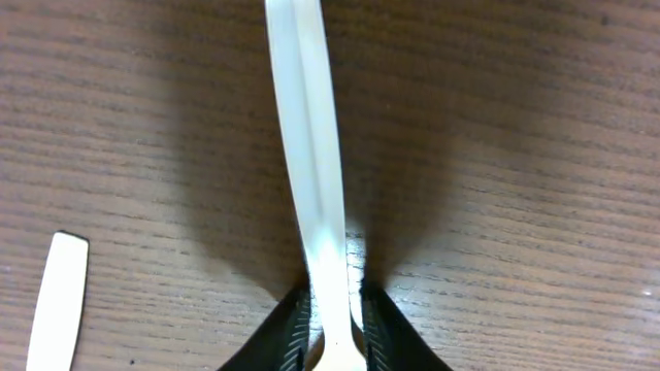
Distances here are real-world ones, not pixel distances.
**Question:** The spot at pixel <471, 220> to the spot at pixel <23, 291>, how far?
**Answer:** 12.4 cm

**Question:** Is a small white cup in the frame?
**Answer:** nope

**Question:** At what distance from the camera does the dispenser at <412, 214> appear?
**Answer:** dispenser not visible

